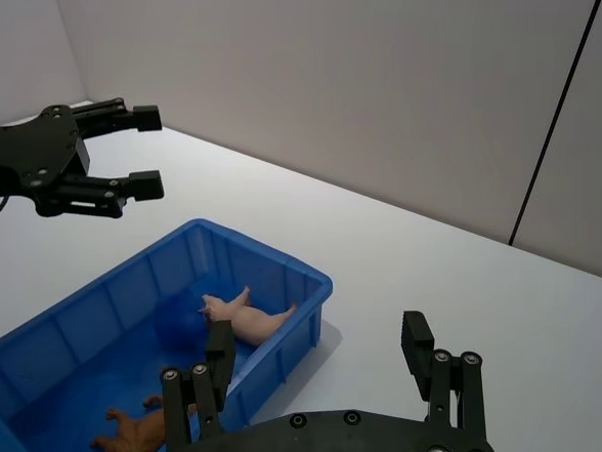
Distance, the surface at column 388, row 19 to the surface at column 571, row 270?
0.365m

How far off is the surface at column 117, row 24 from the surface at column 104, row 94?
0.210m

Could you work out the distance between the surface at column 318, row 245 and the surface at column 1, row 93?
0.792m

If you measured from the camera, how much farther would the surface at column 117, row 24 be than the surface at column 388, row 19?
0.314m

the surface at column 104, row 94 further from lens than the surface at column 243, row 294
yes

